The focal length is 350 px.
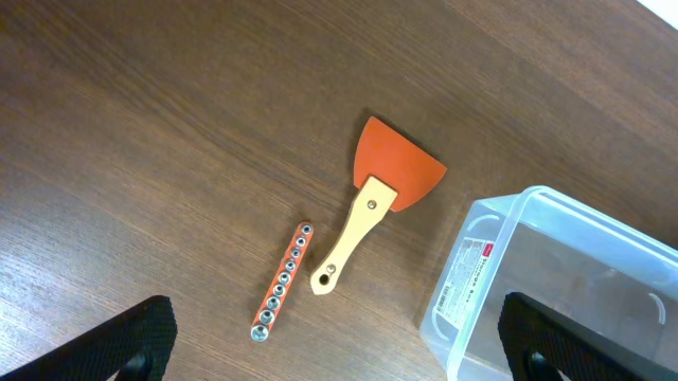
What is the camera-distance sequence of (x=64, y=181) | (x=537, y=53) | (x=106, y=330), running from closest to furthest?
(x=106, y=330) → (x=64, y=181) → (x=537, y=53)

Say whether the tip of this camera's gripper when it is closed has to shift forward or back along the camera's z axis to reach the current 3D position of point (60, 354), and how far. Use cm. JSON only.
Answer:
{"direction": "back", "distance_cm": 3.3}

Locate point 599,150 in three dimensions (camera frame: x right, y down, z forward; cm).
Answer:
(31.1, -4.9, 41.0)

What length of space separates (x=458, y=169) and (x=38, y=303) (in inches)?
17.08

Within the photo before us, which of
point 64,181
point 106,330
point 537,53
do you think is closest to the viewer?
point 106,330

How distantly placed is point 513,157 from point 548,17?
178mm

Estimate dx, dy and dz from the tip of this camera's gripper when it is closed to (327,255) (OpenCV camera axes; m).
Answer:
(-0.011, 0.030, 0.249)

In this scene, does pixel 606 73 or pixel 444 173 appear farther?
pixel 606 73

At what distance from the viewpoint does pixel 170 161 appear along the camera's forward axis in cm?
33.6

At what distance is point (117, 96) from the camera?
13.06 inches

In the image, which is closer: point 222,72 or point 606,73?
point 222,72

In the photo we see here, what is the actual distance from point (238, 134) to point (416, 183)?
18.9 centimetres

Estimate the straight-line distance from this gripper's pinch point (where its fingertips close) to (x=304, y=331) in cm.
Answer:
27.9

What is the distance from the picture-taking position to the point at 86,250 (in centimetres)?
32.2

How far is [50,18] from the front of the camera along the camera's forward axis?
32.7 centimetres

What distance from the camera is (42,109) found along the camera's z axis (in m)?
0.322

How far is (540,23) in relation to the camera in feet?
1.331

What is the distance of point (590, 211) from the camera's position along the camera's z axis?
29.0 centimetres

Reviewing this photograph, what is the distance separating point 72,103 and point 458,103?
15.48 inches

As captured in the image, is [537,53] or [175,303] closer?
[175,303]

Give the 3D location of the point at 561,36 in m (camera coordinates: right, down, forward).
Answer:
(0.267, -0.186, 0.409)

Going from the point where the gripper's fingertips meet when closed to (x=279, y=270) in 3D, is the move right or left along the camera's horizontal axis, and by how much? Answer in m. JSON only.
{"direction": "left", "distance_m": 0.059}

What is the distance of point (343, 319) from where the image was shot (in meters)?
0.356

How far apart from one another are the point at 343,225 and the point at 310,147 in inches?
3.47

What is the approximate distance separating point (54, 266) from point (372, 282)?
0.305 metres

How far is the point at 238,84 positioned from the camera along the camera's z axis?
0.350 meters

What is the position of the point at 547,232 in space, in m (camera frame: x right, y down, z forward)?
(0.232, 0.046, 0.383)
